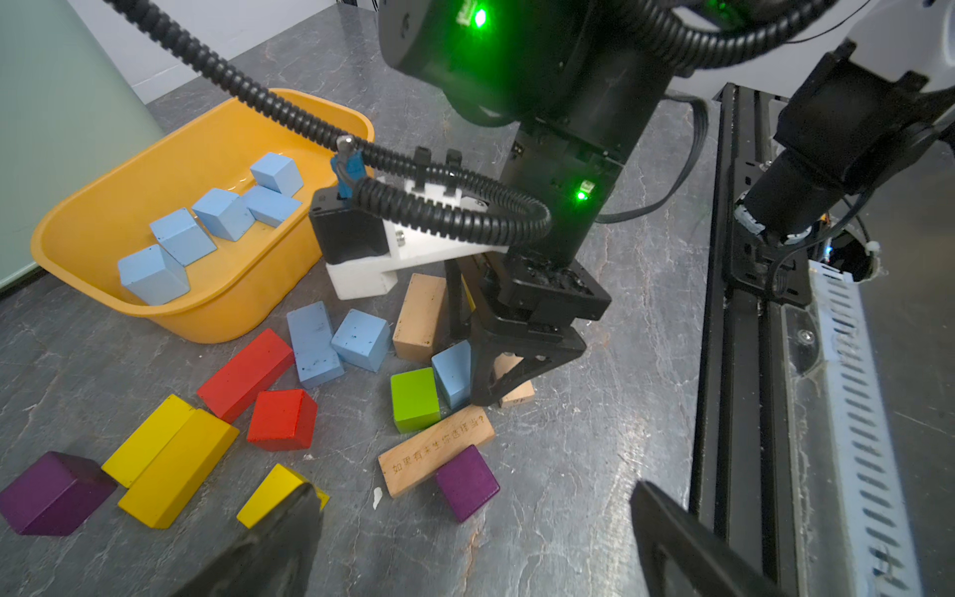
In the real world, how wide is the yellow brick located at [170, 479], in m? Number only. 0.033
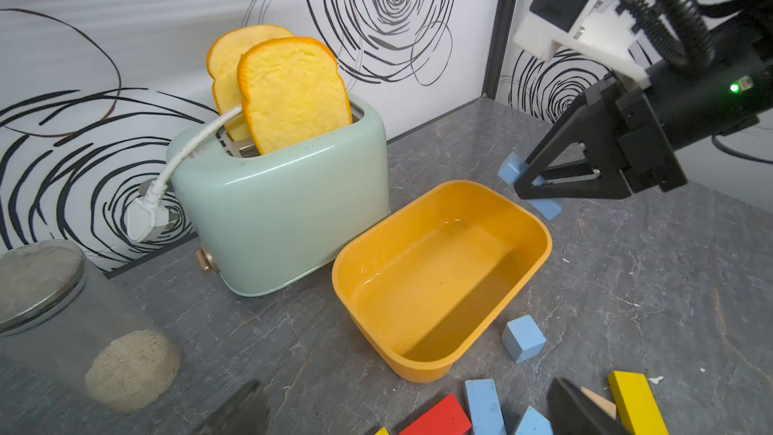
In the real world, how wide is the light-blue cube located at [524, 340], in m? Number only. 0.039
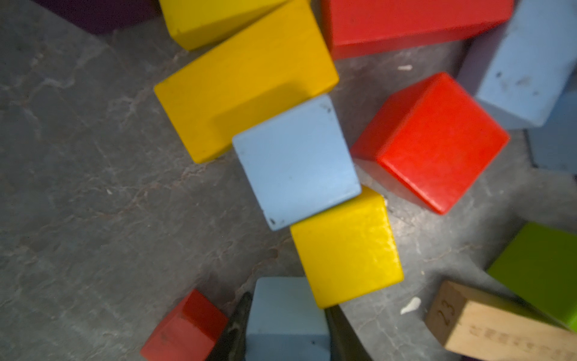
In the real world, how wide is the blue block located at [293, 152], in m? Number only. 0.030
